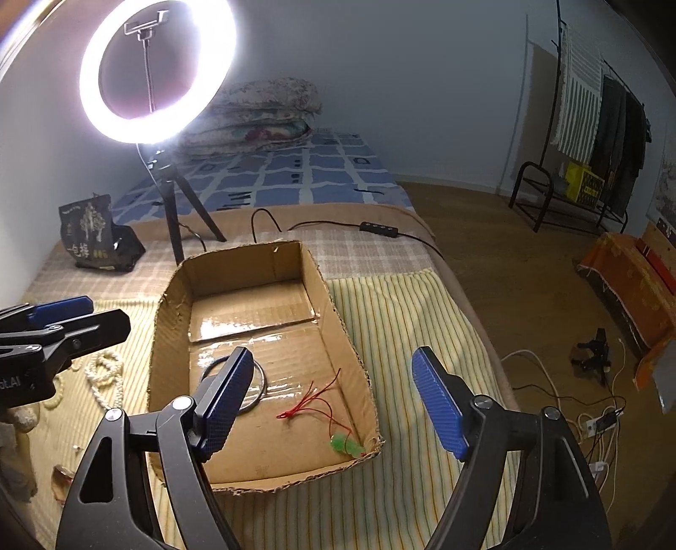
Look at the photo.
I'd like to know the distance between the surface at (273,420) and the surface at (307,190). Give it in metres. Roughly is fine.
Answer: 0.56 metres
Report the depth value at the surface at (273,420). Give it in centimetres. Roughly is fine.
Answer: 21 centimetres
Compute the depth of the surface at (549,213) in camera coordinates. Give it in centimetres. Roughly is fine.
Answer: 140 centimetres
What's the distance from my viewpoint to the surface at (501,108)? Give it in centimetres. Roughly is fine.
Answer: 119 centimetres
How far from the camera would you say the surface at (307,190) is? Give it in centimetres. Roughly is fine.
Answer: 64 centimetres
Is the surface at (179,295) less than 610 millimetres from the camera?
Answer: yes
